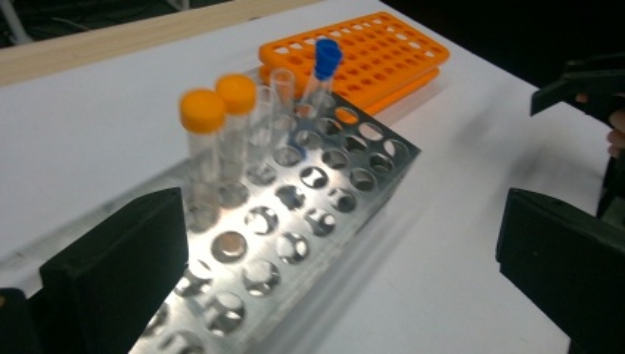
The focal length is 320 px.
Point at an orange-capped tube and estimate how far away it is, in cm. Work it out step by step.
Location: (202, 105)
Edges: (202, 89), (202, 230)
Apparent span = 230 - 89 = 141 px
Actual span ≈ 7.2 cm
Distance from the camera = focal length * actual span / apparent span = 320 * 7.2 / 141 = 16.3 cm
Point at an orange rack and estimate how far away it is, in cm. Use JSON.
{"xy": [394, 56], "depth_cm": 38.7}
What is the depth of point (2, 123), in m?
0.268
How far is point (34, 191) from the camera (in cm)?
23.7
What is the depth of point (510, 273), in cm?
8.0
